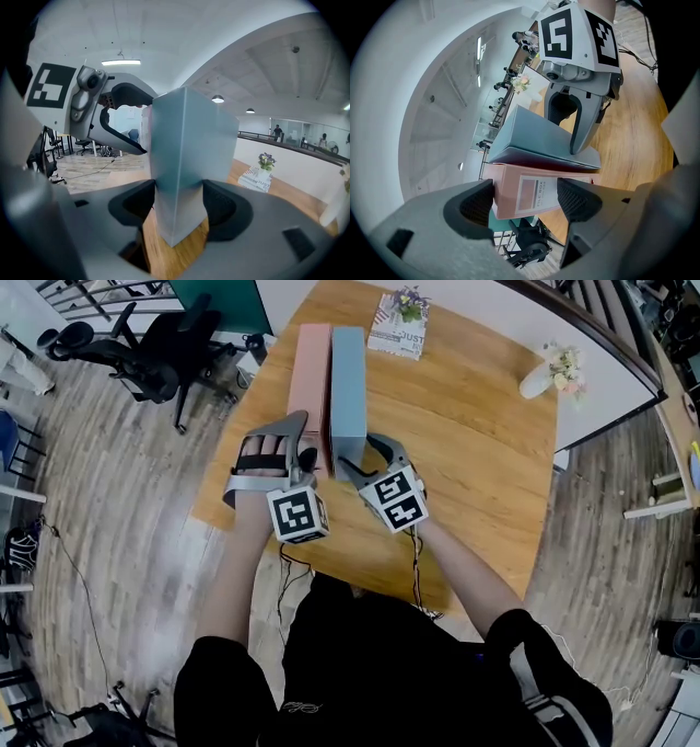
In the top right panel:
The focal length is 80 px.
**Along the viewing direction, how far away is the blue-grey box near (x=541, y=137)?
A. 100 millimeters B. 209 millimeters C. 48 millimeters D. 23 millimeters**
A

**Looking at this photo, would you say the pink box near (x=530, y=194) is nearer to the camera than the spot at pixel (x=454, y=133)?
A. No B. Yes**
B

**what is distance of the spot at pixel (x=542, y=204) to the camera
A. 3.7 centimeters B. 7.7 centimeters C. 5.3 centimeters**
B

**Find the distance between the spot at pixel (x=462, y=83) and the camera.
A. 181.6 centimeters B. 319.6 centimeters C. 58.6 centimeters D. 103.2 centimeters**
B

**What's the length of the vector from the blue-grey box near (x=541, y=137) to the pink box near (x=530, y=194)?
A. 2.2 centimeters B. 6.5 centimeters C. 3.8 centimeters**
B

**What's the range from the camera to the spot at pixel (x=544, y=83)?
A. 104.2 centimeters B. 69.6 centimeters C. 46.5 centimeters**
A

